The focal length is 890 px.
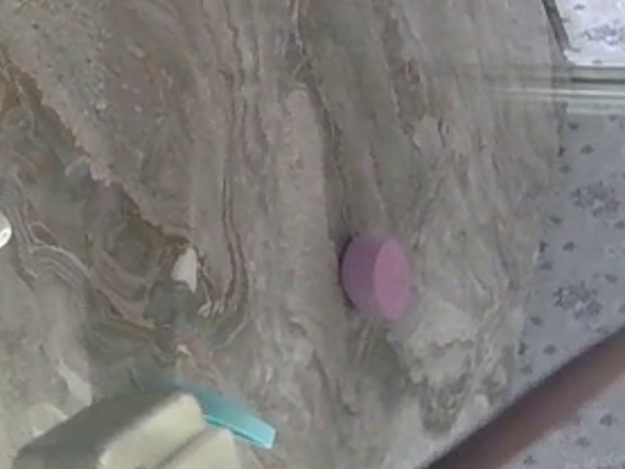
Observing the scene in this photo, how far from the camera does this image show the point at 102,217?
1.134 feet

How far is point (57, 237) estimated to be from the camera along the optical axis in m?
0.32

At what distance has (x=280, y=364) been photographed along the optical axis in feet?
1.62

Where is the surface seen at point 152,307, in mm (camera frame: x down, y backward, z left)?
(32, -382, 69)

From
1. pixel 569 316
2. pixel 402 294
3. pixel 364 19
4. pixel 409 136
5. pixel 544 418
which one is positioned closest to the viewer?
pixel 544 418

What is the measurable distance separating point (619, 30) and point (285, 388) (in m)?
0.64

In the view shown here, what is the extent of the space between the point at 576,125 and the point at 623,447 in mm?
357

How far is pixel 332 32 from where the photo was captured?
0.50 meters

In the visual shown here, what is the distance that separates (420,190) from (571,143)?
469 mm

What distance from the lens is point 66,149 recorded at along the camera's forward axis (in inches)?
12.66

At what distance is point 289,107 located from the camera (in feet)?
1.53

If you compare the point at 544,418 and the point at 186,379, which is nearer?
the point at 544,418

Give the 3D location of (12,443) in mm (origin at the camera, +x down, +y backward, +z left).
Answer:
(77, -319, 110)

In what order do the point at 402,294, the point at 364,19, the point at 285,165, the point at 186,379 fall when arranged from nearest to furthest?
the point at 186,379
the point at 285,165
the point at 364,19
the point at 402,294

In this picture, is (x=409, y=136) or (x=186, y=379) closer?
(x=186, y=379)

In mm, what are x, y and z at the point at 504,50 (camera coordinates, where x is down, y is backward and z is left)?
(-158, -780, -162)

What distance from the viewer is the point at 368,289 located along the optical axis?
1.758 feet

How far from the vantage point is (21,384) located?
31.8 cm

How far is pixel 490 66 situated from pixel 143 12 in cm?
46.0

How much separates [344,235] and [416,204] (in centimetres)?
11.2

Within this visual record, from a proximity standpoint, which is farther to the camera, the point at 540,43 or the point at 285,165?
the point at 540,43

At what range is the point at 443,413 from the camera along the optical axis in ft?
2.45

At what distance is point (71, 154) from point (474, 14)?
0.46m
